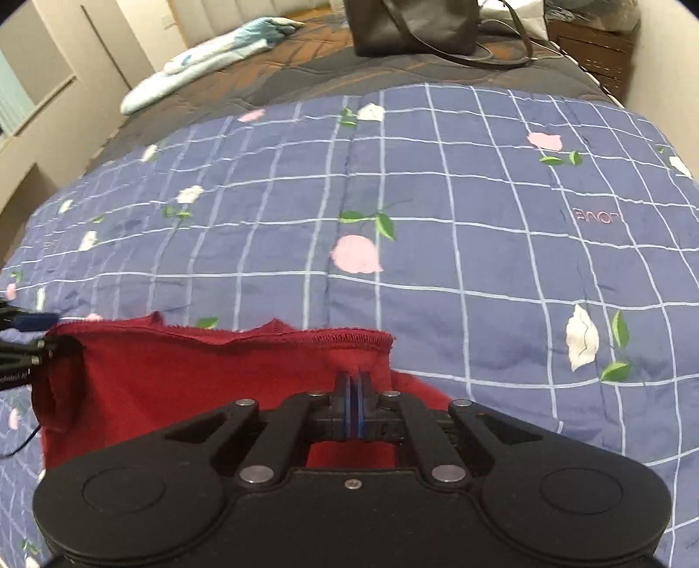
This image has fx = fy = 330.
As for the blue checked floral quilt at (437, 218) and the point at (286, 169), the farther away is the point at (286, 169).
When the red garment at (184, 376) and the pale folded cloth at (205, 57) are compared by camera distance, the farther is the pale folded cloth.
The real-world distance between the red garment at (184, 376) and the pale folded cloth at (205, 57) is approximately 44in.
In this photo, of the point at (413, 151) and the point at (534, 50), the one closer to the camera is the point at (413, 151).
The depth of the point at (254, 287) is 12in.
A string stretched from the point at (484, 215) to the blue checked floral quilt at (437, 218) would measure 2in.
Between the point at (314, 141) and the point at (508, 232), the one lying at greater depth is the point at (314, 141).
